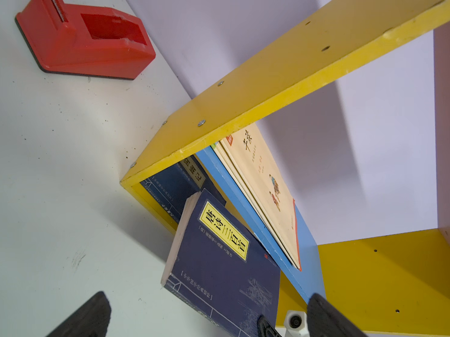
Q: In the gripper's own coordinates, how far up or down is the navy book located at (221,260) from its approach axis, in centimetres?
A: down by 10.3cm
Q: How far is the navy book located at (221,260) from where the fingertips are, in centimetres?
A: 16.0cm
